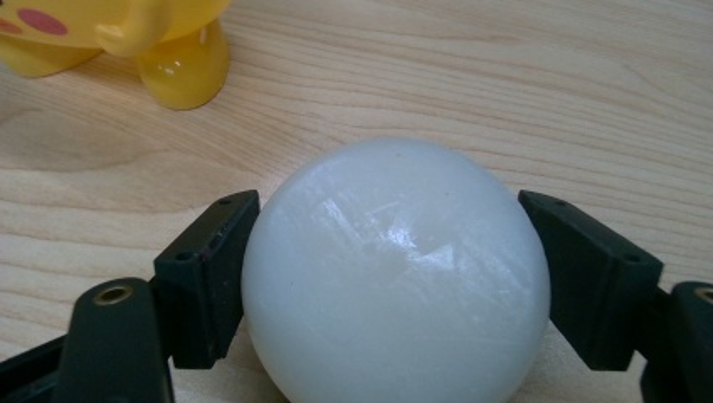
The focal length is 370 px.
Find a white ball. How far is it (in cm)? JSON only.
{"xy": [397, 281], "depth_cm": 6.5}
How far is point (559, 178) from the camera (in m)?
0.13
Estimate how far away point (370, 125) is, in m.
0.13
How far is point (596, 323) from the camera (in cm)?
7.0
